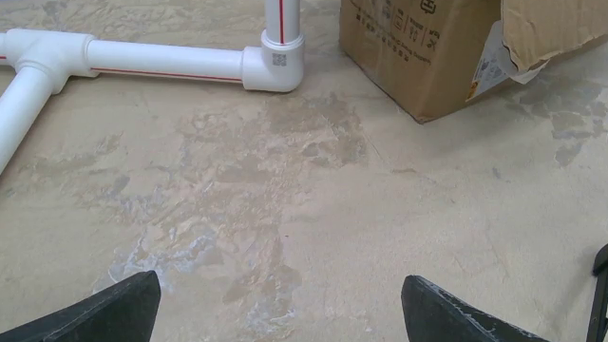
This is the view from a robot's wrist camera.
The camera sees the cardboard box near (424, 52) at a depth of 28.8 centimeters.
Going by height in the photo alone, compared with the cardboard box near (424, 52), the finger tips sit lower.
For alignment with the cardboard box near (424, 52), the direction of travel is right.
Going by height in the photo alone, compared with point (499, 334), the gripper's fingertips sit higher.
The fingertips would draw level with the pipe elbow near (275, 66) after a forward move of 21.6 centimeters.
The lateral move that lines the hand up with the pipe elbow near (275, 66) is 1.2 centimeters to the left.
